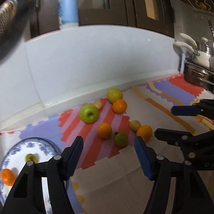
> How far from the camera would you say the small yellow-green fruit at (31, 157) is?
5.7in
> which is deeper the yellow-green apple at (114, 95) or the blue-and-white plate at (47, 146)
the yellow-green apple
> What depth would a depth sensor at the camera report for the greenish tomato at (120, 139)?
7.2in
